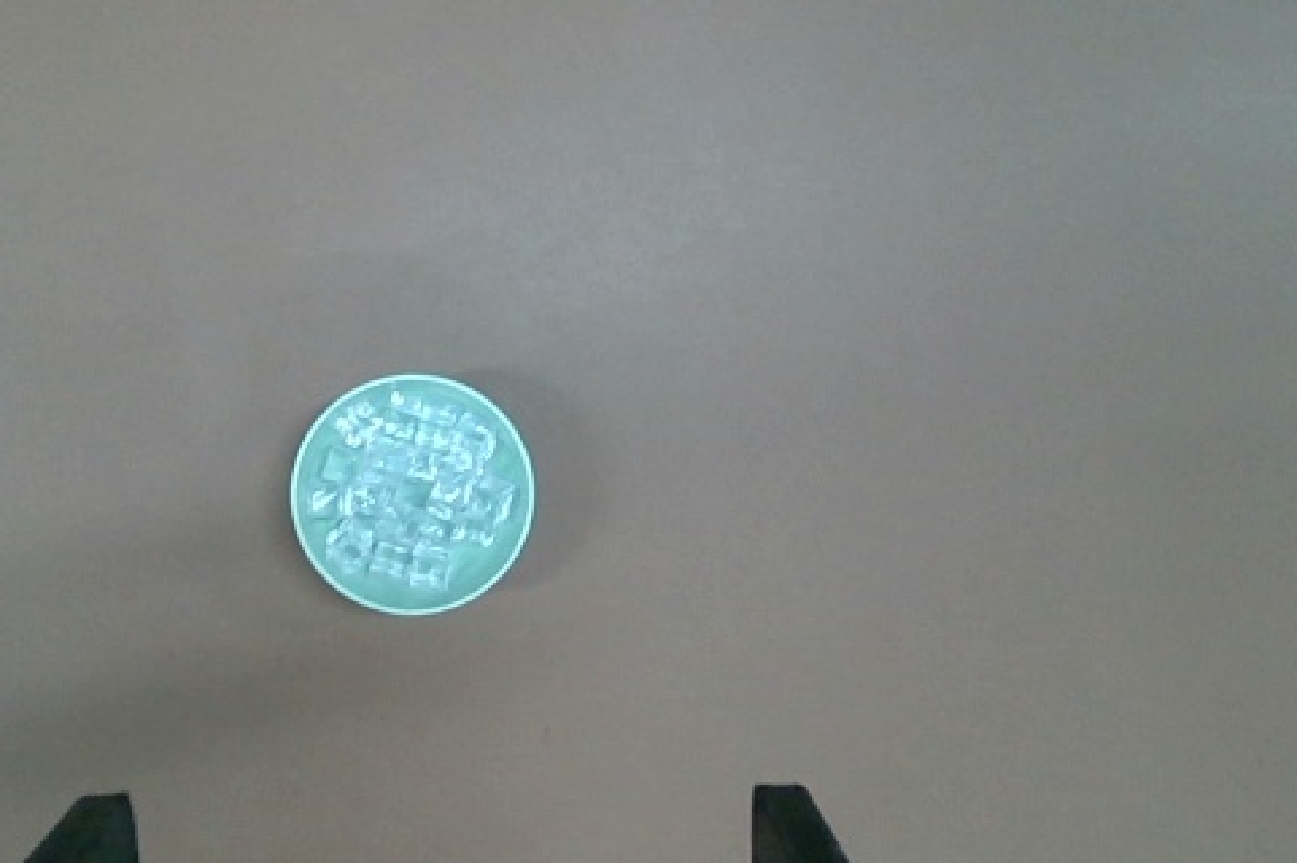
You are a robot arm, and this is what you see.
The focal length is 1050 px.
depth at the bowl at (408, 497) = 0.60 m.
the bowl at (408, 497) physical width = 0.14 m.
